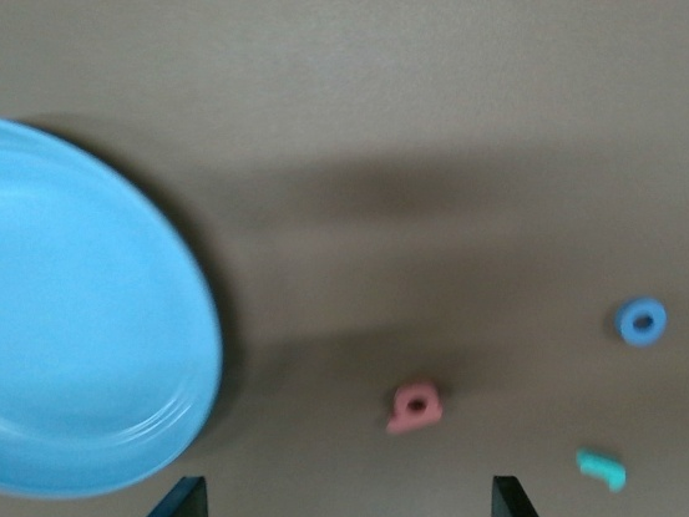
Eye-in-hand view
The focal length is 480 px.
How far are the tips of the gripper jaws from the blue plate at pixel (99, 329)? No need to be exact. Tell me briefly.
Distance is 170 millimetres.
